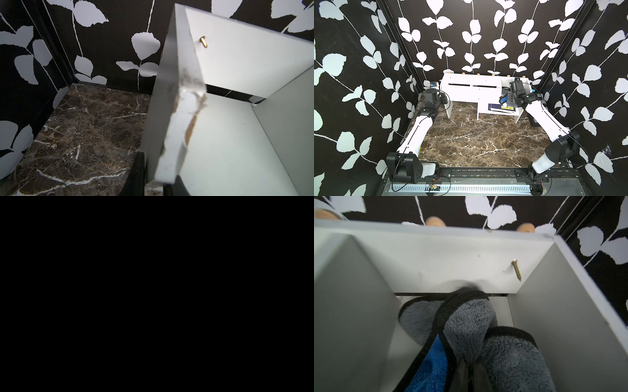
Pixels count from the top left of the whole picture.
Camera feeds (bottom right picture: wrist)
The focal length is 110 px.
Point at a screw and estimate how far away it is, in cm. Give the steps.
Location: (517, 270)
Opposite edges: (514, 259), (518, 279)
Apparent span = √((518 − 514)² + (279 − 259)²) = 20 px
Real span ≈ 2.1 cm
Distance = focal length × real span / apparent span = 110 × 2.1 / 20 = 11.6 cm
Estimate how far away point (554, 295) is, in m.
0.11
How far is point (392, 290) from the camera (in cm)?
14.3
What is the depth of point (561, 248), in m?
0.10
